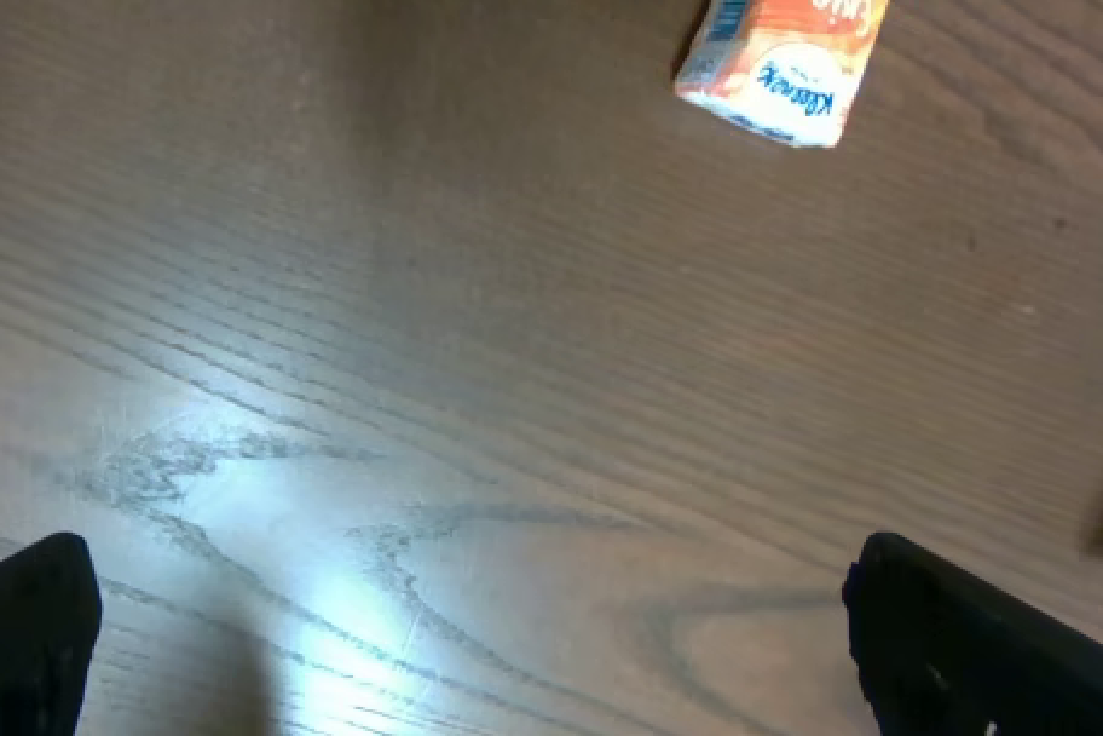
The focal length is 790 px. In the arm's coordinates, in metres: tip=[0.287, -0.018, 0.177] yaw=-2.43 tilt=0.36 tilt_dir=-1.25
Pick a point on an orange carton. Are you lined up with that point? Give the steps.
Orange carton: pixel (775, 69)
Spot straight below the gripper: (385, 334)
Gap right in the picture ~ 0.123 m
Gap up in the picture ~ 0.091 m
Picture right, in the arm's axes = (cos(yaw), sin(yaw)) = (cos(-2.43), sin(-2.43)) = (-0.757, -0.653)
Picture up, in the arm's axes = (-sin(yaw), cos(yaw)) = (0.653, -0.757)
Move = gap right * picture right + gap up * picture up = 0.123 * (-0.757, -0.653) + 0.091 * (0.653, -0.757) = (-0.034, -0.149) m
Target = tip + move = (0.287, -0.018) + (-0.034, -0.149) = (0.253, -0.167) m
Distance to move = sqrt((-0.034)**2 + (-0.149)**2) = 0.153 m
Lined up (within 0.02 m)? 0.153 >= 0.02, so no
